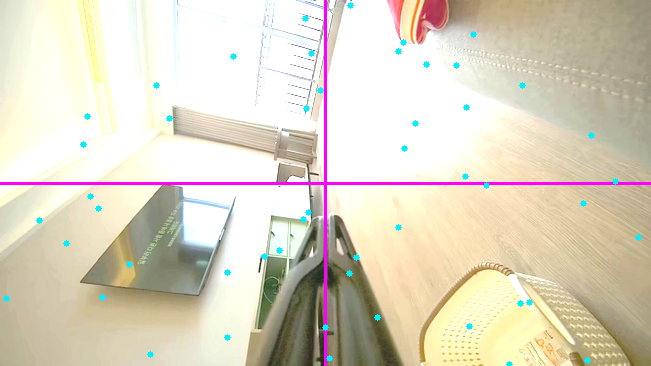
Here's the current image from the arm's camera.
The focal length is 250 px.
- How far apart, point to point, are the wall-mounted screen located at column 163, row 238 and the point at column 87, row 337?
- 2.2 feet
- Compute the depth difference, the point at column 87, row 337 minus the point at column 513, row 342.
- 2.6 feet
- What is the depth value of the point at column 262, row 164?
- 10.0 feet
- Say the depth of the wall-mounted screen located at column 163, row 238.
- 5.8 feet
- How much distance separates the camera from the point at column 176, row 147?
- 9.8 feet
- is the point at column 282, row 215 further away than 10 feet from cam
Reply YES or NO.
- NO
